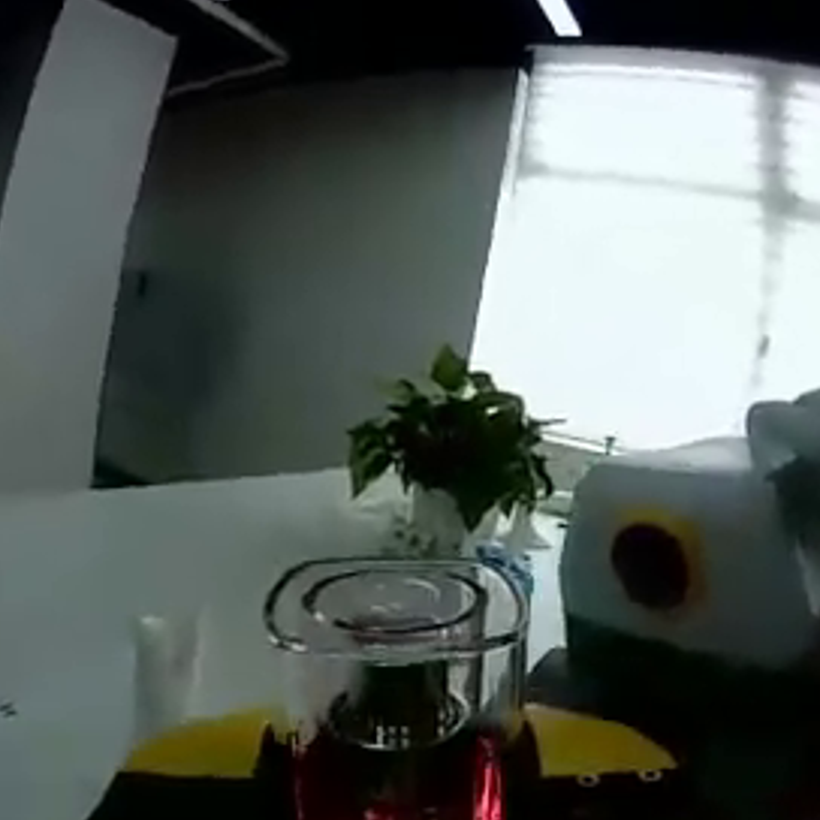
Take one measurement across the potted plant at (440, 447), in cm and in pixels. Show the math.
Physical size ≈ 29.5 cm
Opposite edges: (390, 400), (504, 507)
Size in the image = √((504 − 390)² + (507 − 400)²) = 156 px
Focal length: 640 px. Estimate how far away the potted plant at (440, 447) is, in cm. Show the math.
Depth = focal length × physical size ÷ size in the image = 640 × 29.5 ÷ 156 = 121.0 cm
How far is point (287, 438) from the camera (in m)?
3.086
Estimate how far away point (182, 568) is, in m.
0.873
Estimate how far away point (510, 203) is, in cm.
261.8
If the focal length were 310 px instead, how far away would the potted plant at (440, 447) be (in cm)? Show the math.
Depth = focal length × physical size ÷ size in the image = 310 × 29.5 ÷ 156 = 58.6 cm
